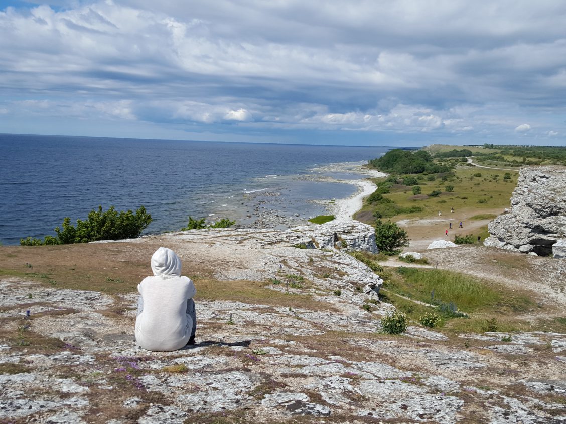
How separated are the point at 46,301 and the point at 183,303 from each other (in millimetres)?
9628

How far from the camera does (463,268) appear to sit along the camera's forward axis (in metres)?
41.6

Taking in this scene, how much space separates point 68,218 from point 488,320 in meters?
45.8

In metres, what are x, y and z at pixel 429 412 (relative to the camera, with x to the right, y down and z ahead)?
(3.18, 4.35, 7.95)

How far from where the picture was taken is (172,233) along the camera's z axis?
43219mm

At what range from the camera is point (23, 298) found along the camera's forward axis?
1544cm

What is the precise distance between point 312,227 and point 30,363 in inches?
1650

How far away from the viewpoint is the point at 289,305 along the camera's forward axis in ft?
66.3

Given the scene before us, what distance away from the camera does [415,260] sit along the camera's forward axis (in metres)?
44.6

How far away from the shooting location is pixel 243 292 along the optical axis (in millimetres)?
22734

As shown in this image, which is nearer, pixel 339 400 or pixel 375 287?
pixel 339 400

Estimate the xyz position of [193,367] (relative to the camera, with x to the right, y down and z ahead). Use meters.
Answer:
(-2.29, 3.97, 9.39)

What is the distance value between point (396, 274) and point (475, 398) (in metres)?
32.1

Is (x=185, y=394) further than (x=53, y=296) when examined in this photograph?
No

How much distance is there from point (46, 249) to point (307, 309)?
21.8 m

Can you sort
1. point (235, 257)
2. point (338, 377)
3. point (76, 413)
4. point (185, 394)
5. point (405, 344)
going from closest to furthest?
point (76, 413) < point (185, 394) < point (338, 377) < point (405, 344) < point (235, 257)

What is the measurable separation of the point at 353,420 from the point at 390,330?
10507 millimetres

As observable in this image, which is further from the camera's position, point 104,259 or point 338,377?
point 104,259

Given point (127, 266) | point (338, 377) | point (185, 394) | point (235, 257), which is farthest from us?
point (235, 257)

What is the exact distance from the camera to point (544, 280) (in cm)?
3822

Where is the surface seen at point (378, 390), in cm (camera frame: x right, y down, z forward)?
(234, 439, 905)

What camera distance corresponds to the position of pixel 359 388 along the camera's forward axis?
9016 mm

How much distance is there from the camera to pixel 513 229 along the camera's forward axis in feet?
165
